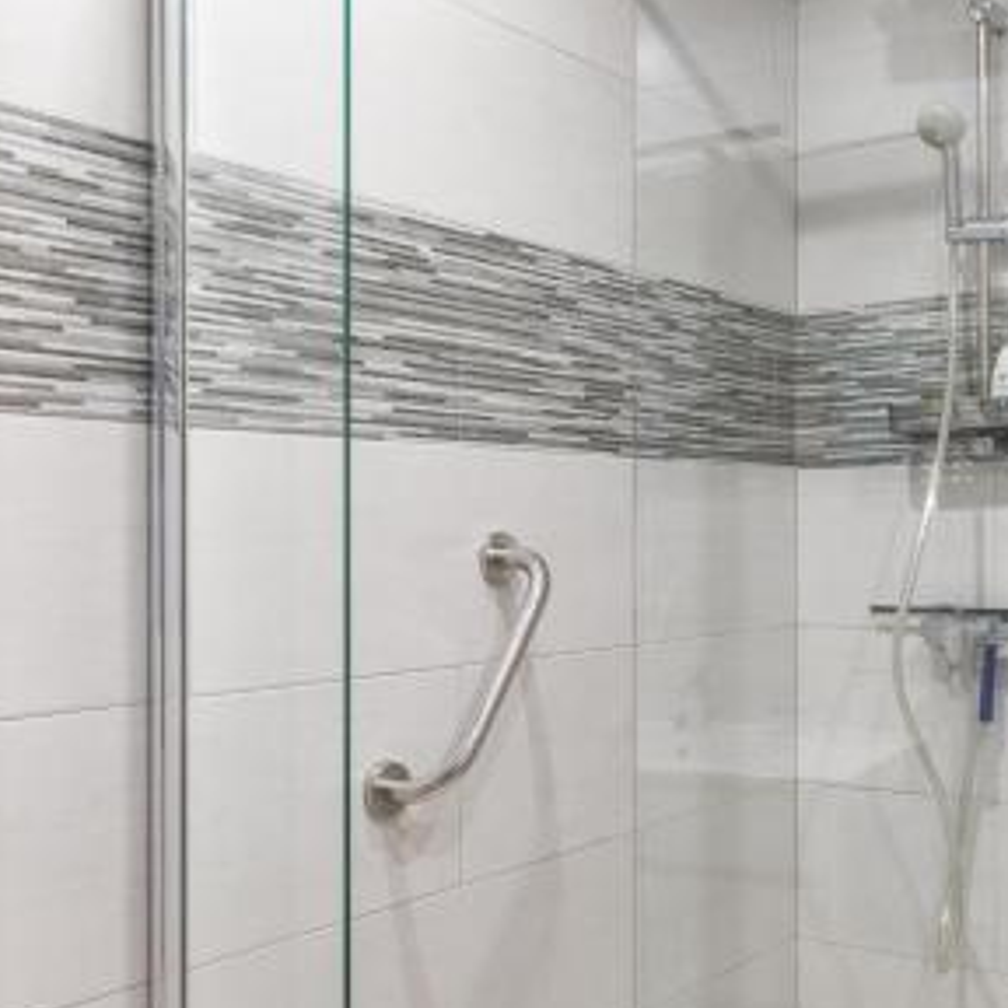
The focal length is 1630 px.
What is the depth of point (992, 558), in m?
2.06
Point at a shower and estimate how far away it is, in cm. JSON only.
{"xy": [953, 414], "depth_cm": 213.0}
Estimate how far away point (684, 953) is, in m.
2.28
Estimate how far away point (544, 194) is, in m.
2.27
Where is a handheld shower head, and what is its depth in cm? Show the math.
Location: (946, 148)
Opposite edges: (936, 103), (957, 222)
Apparent size = sqrt((957 - 936)^2 + (222 - 103)^2) = 121 px
Physical size ≈ 15.9 cm
Depth = focal length * physical size / apparent size = 1630 * 15.9 / 121 = 214.2 cm
